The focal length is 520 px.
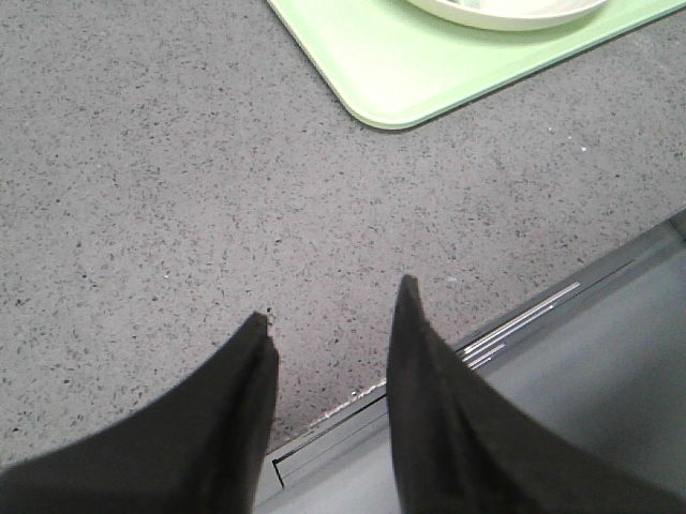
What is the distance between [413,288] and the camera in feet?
0.435

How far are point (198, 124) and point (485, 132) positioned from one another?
0.187 metres

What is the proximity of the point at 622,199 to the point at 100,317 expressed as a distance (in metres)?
0.313

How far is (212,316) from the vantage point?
0.278 metres

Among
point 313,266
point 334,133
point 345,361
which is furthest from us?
point 334,133

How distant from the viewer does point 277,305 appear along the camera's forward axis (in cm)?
28.3

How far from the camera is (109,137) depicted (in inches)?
12.88

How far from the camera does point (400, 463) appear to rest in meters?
0.110

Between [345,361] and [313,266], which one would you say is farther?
[313,266]

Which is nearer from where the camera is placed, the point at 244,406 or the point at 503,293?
the point at 244,406

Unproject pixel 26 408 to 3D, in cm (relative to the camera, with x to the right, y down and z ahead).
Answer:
(-15.0, 8.3, 25.0)

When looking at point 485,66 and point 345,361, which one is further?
point 485,66

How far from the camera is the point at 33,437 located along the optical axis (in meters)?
0.244

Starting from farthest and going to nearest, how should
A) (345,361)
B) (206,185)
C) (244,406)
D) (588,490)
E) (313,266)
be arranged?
(206,185) > (313,266) > (345,361) > (244,406) > (588,490)

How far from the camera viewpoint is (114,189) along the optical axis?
0.310m

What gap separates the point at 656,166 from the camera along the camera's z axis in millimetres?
347

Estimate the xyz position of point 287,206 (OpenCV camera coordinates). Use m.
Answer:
(-0.034, -0.016, 0.313)

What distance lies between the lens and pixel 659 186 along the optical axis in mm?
339

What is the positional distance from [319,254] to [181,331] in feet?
0.277

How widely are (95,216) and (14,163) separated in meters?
0.064

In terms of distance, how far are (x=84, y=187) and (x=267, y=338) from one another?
0.242 metres

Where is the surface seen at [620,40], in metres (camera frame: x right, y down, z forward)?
(0.210, -0.147, 0.403)

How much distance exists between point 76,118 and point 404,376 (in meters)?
0.300
